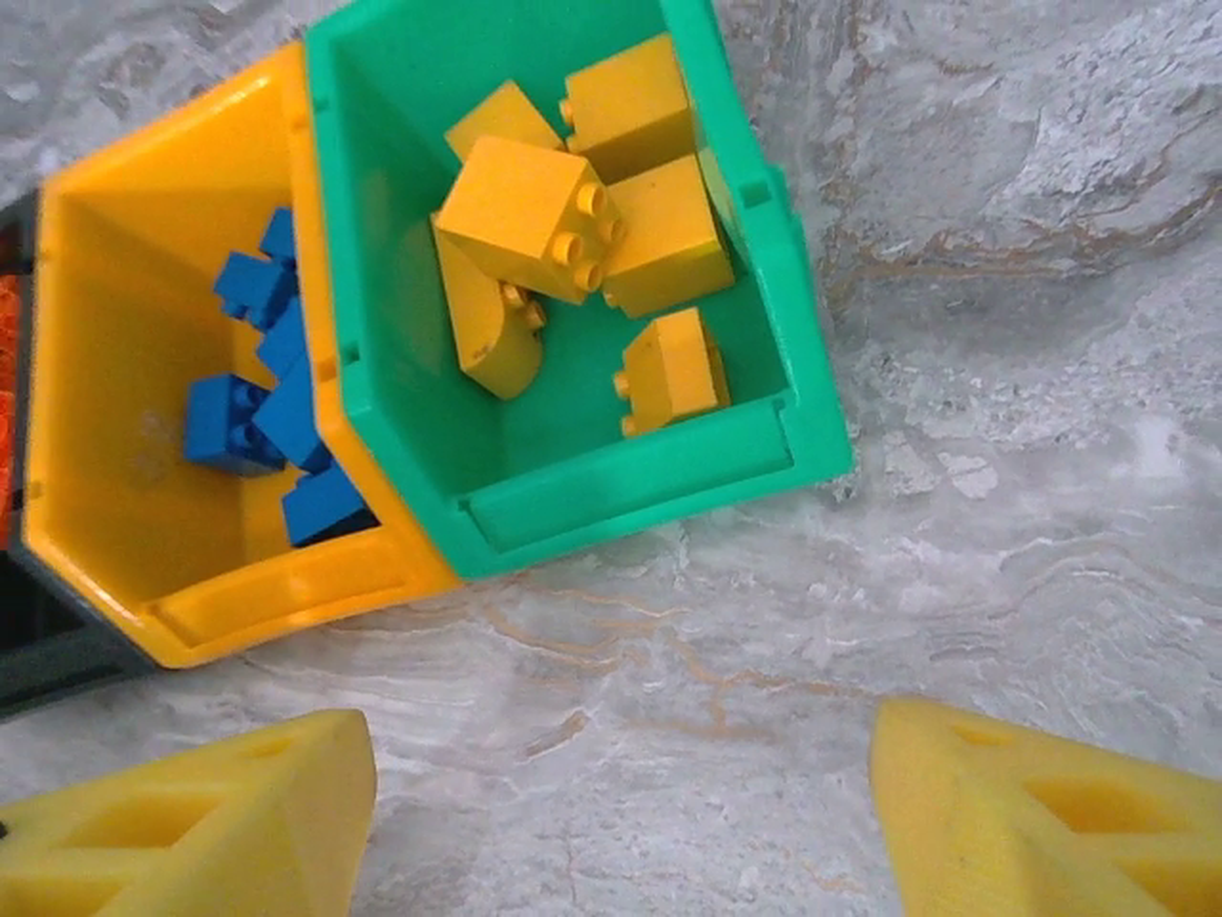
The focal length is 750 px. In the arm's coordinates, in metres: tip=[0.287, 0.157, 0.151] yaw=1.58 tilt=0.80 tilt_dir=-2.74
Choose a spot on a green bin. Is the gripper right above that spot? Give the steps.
Green bin: at (631, 488)
Where the gripper would land: (797, 702)
Gap right in the image ≈ -0.034 m
Gap up in the image ≈ 0.058 m
Image right, in the arm's axes = (cos(yaw), sin(yaw)) = (cos(1.58), sin(1.58)) = (-0.009, 1.000)
Image up, in the arm's axes = (-sin(yaw), cos(yaw)) = (-1.000, -0.009)
Move = gap right × image right + gap up × image up = -0.034 × (-0.009, 1.000) + 0.058 × (-1.000, -0.009) = (-0.058, -0.035) m
New position = tip + move = (0.287, 0.157) + (-0.058, -0.035) = (0.229, 0.122) m
Distance to move = √((-0.058)² + (-0.035)²) = 0.068 m
Lined up (within 0.02 m)? 0.068 ≥ 0.02, so no
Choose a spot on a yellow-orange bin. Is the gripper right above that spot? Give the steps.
Yellow-orange bin: at (115, 247)
Where the gripper would land: (797, 702)
Gap right in the image ≈ -0.230 m
Gap up in the image ≈ 0.168 m
Image right, in the arm's axes = (cos(yaw), sin(yaw)) = (cos(1.58), sin(1.58)) = (-0.009, 1.000)
Image up, in the arm's axes = (-sin(yaw), cos(yaw)) = (-1.000, -0.009)
Move = gap right × image right + gap up × image up = -0.230 × (-0.009, 1.000) + 0.168 × (-1.000, -0.009) = (-0.166, -0.232) m
New position = tip + move = (0.287, 0.157) + (-0.166, -0.232) = (0.121, -0.075) m
Distance to move = √((-0.166)² + (-0.232)²) = 0.285 m
Lined up (within 0.02 m)? 0.285 ≥ 0.02, so no
